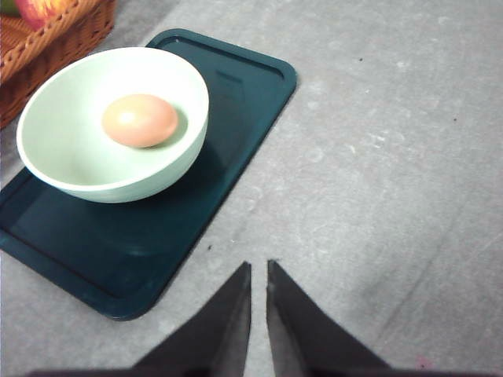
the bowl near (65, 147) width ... 128 mm
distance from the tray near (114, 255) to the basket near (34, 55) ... 179 mm
